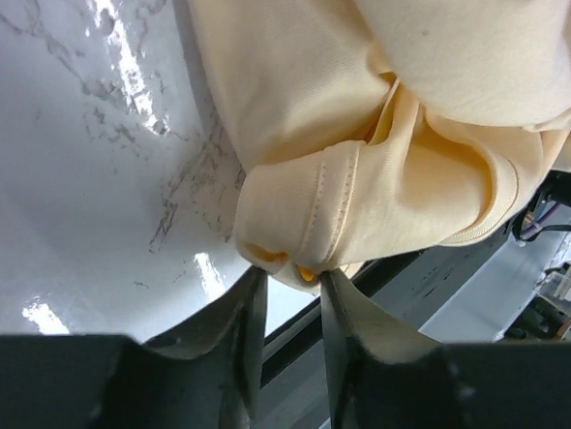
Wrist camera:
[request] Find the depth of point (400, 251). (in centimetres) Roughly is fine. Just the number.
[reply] 13
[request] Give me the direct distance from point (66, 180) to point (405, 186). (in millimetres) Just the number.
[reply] 100
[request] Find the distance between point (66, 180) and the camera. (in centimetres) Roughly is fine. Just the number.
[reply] 10
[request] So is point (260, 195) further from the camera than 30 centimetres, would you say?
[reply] No.
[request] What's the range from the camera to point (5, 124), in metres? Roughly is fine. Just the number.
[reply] 0.09
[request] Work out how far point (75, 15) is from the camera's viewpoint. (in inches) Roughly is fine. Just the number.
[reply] 3
